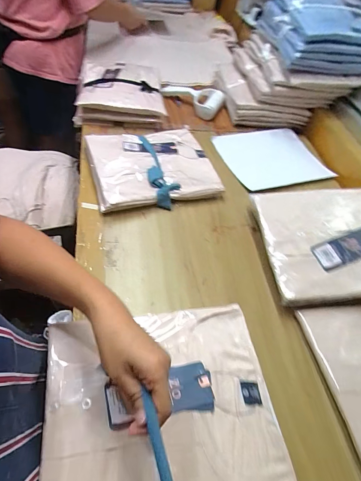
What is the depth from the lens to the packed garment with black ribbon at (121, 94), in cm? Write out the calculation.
Edges: (76, 100), (163, 99)
Actual size across the line of sight: about 23.1 cm
Apparent size = sqrt((163 - 76)^2 + (100 - 99)^2) = 87 px
Focal length: about 290 px
Distance from the camera = focal length * actual size / apparent size = 290 * 23.1 / 87 = 77.0 cm
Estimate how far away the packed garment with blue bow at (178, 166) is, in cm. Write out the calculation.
Edges: (92, 178), (209, 160)
Actual size across the line of sight: about 25.7 cm
Apparent size = sqrt((209 - 92)^2 + (178 - 160)^2) = 118 px
Distance from the camera = focal length * actual size / apparent size = 290 * 25.7 / 118 = 63.2 cm
